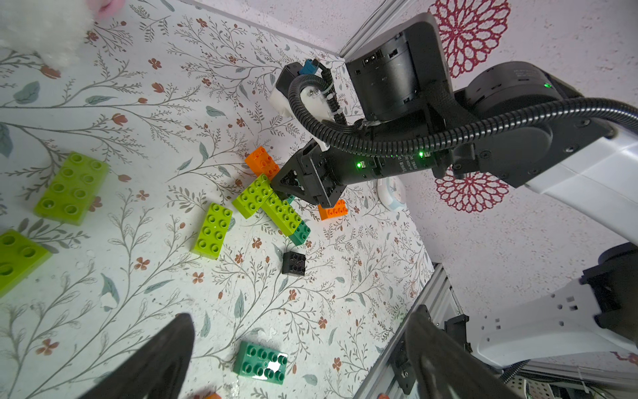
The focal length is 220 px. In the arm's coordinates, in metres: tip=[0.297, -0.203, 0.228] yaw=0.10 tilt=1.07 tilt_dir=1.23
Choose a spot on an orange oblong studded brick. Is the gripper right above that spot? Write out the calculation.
Orange oblong studded brick: at (260, 161)
Spot straight below the gripper: (184, 316)
Error right in the picture ≈ 0.059 m
Error up in the picture ≈ 0.205 m
Picture right, in the arm's axes = (cos(yaw), sin(yaw)) = (cos(0.10), sin(0.10)) = (0.995, 0.100)
Picture up, in the arm's axes = (-sin(yaw), cos(yaw)) = (-0.100, 0.995)
Move = error right × picture right + error up × picture up = 0.059 × (0.995, 0.100) + 0.205 × (-0.100, 0.995) = (0.038, 0.210) m
New position = tip + move = (0.297, -0.203) + (0.038, 0.210) = (0.335, 0.007) m
Length of the move = √(0.038² + 0.210²) = 0.213 m
Lined up (within 0.02 m)? 0.213 ≥ 0.02, so no
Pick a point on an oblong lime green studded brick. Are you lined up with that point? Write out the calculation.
Oblong lime green studded brick: at (67, 198)
Spot straight below the gripper: (184, 316)
Error right in the picture ≈ -0.130 m
Error up in the picture ≈ 0.098 m
Picture right, in the arm's axes = (cos(yaw), sin(yaw)) = (cos(0.10), sin(0.10)) = (0.995, 0.100)
Picture up, in the arm's axes = (-sin(yaw), cos(yaw)) = (-0.100, 0.995)
Move = error right × picture right + error up × picture up = -0.130 × (0.995, 0.100) + 0.098 × (-0.100, 0.995) = (-0.139, 0.085) m
New position = tip + move = (0.297, -0.203) + (-0.139, 0.085) = (0.158, -0.118) m
Length of the move = √((-0.139)² + 0.085²) = 0.163 m
Lined up (within 0.02 m)? 0.163 ≥ 0.02, so no
